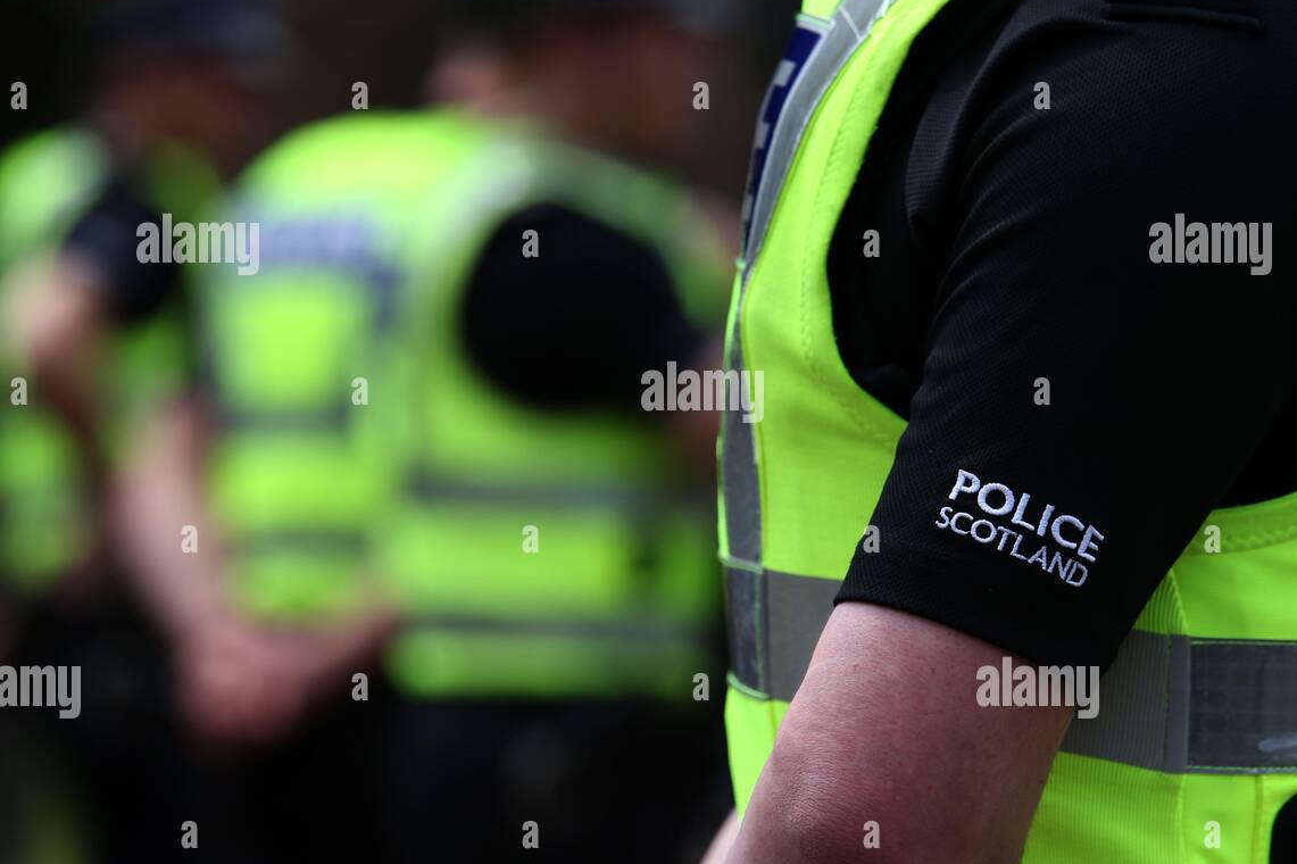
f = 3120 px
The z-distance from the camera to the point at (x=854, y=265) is 1.38 m.
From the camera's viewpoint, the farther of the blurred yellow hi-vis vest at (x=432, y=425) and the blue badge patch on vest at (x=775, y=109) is the blurred yellow hi-vis vest.
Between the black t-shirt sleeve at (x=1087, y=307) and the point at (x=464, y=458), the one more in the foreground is the black t-shirt sleeve at (x=1087, y=307).
